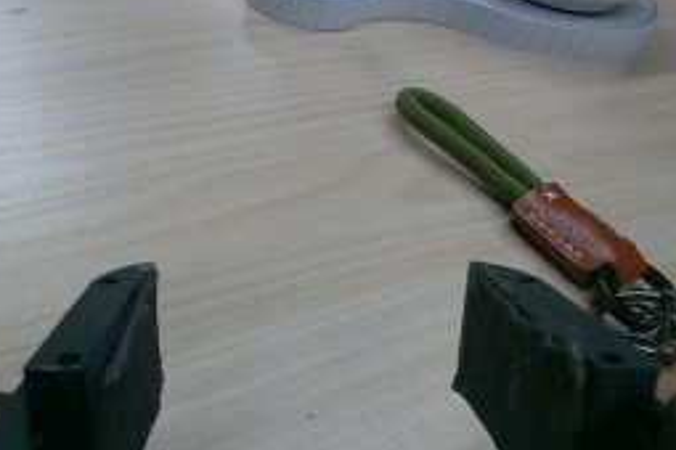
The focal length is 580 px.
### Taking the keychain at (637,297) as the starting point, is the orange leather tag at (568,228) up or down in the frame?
up

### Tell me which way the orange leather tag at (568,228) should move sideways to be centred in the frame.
left

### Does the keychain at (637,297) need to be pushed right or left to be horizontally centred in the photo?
left

